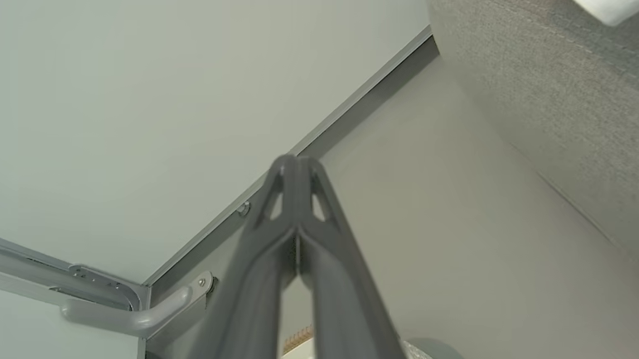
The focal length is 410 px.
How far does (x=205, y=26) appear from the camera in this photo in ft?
1.898

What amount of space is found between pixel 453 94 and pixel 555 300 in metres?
0.345

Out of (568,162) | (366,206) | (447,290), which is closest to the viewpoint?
(568,162)

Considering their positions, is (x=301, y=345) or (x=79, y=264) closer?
(x=301, y=345)

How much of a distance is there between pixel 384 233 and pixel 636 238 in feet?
1.364

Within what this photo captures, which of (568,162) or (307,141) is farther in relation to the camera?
(307,141)

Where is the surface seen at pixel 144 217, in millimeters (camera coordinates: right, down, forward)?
(-348, 78, 795)

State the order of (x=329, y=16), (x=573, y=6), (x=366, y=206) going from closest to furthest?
(x=573, y=6) → (x=329, y=16) → (x=366, y=206)

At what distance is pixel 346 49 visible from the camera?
66.6 centimetres

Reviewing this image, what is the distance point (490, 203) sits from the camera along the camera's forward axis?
561 mm

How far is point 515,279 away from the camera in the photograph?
50.4 cm

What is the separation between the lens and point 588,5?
15.8 centimetres

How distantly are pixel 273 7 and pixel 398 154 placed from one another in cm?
31.9

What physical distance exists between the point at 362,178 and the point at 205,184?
301mm

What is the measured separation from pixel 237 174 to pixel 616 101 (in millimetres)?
657

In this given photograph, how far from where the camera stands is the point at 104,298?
33.62 inches

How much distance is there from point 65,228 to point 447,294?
2.269ft

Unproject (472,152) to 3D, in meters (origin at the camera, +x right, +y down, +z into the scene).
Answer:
(0.222, -0.040, 0.610)

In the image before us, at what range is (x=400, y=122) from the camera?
0.732 metres

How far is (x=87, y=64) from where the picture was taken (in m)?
0.566

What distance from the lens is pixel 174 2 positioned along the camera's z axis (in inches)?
21.33

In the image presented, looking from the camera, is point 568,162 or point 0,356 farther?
point 0,356

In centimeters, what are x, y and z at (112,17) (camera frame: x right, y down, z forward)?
(-29.5, -23.0, 53.2)
